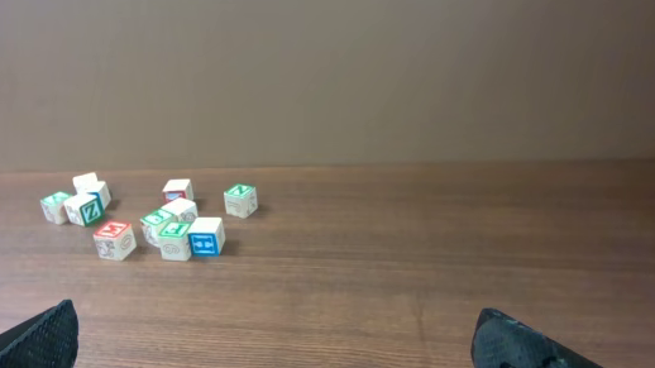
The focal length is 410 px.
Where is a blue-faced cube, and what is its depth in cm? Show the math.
Pixel: (208, 235)
Edges: (206, 218), (206, 256)
Span in pixels = 256 - 218 = 38 px
Real span: about 4.0 cm
Depth = focal length * real span / span in pixels = 410 * 4.0 / 38 = 43.2 cm
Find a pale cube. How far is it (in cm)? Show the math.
Pixel: (242, 195)
Edges: (225, 201), (257, 201)
Span in pixels = 257 - 225 = 32 px
Real span: about 3.9 cm
Depth = focal length * real span / span in pixels = 410 * 3.9 / 32 = 50.0 cm
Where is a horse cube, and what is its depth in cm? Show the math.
Pixel: (115, 240)
Edges: (95, 240), (134, 240)
Span in pixels = 134 - 95 = 39 px
Real span: about 4.0 cm
Depth = focal length * real span / span in pixels = 410 * 4.0 / 39 = 42.1 cm
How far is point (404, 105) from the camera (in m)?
0.578
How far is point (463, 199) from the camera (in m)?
0.508
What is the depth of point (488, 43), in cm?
52.9
